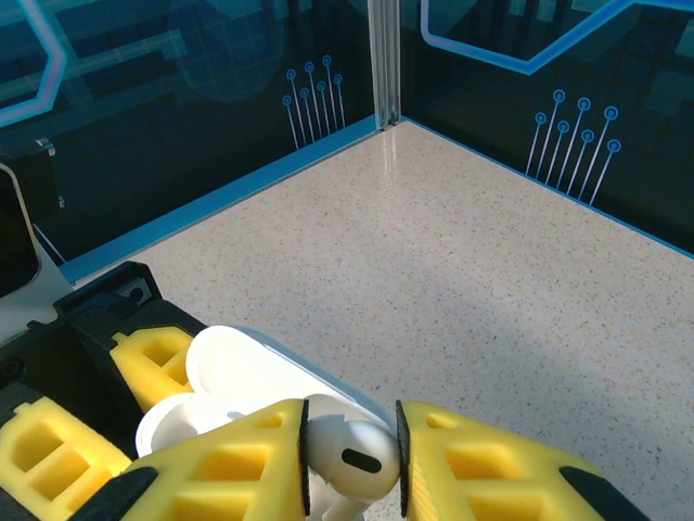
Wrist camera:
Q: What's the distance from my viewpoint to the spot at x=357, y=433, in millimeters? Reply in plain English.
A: The spot at x=357, y=433 is at a depth of 85 millimeters.
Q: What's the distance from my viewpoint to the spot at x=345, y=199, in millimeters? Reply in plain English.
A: The spot at x=345, y=199 is at a depth of 668 millimeters.
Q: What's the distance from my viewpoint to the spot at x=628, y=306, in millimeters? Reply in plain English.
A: The spot at x=628, y=306 is at a depth of 478 millimeters.
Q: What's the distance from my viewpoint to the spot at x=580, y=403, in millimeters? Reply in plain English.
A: The spot at x=580, y=403 is at a depth of 407 millimeters.
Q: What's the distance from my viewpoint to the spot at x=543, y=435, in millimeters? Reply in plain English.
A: The spot at x=543, y=435 is at a depth of 390 millimeters.
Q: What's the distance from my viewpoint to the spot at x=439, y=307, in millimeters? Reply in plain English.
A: The spot at x=439, y=307 is at a depth of 503 millimeters.
